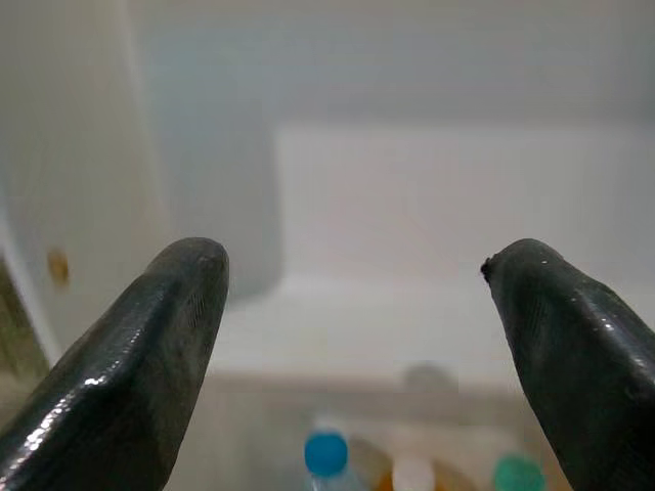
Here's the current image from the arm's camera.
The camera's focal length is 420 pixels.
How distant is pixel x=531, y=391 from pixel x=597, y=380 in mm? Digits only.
18
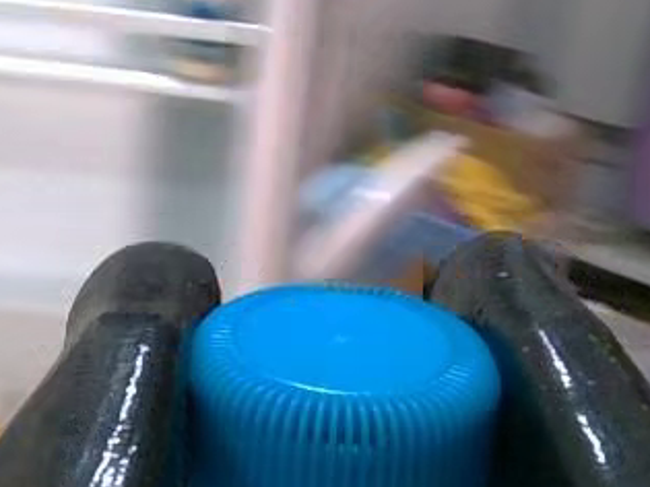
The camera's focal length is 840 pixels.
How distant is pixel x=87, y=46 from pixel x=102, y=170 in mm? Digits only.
129
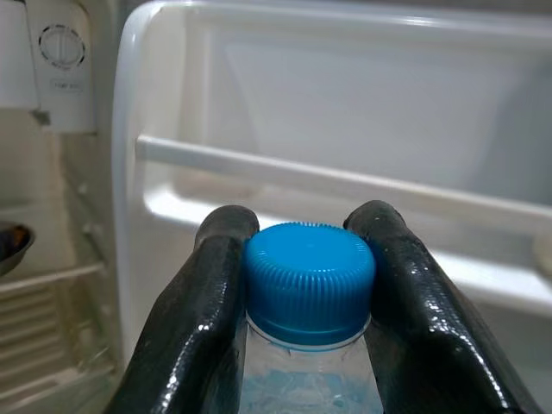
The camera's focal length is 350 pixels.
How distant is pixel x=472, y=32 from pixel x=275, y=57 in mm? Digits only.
121
